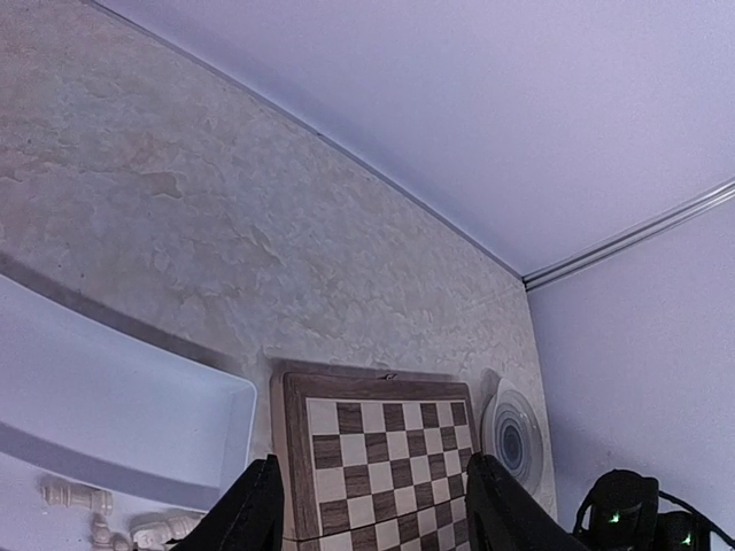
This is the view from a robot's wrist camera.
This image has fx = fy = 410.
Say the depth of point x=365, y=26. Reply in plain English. The z-distance from the camera to point x=365, y=26 is 41.9 cm.
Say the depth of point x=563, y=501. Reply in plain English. The z-distance from the camera to point x=563, y=501 is 68.3 cm.
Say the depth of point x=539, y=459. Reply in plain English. The z-distance from the camera to point x=539, y=459 is 61.3 cm.
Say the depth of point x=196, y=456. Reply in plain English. The z-distance from the camera to point x=196, y=456 is 26.6 cm.
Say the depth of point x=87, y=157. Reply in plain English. The z-distance from the camera to point x=87, y=157 is 28.4 cm.
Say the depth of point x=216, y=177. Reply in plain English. The z-distance from the camera to point x=216, y=177 is 38.5 cm.
